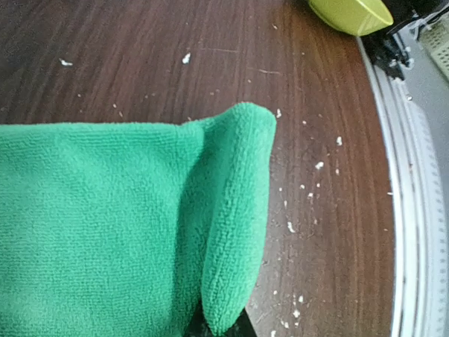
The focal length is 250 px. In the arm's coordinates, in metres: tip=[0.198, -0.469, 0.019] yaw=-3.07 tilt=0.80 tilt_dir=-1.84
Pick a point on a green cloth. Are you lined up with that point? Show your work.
Green cloth: at (109, 226)
Spot straight below the gripper: (211, 307)
Gap right in the image ≈ -0.045 m
Gap up in the image ≈ 0.033 m
Image right, in the arm's axes = (cos(yaw), sin(yaw)) = (cos(-3.07), sin(-3.07)) = (-0.997, -0.072)
Image up, in the arm's axes = (-sin(yaw), cos(yaw)) = (0.072, -0.997)
Move = gap right · image right + gap up · image up = -0.045 · (-0.997, -0.072) + 0.033 · (0.072, -0.997) = (0.047, -0.030) m
New position = tip + move = (0.198, -0.469) + (0.047, -0.030) = (0.245, -0.499) m
Length of the move = √(0.047² + (-0.030)²) = 0.056 m
Lined up (within 0.02 m)? 0.056 ≥ 0.02, so no
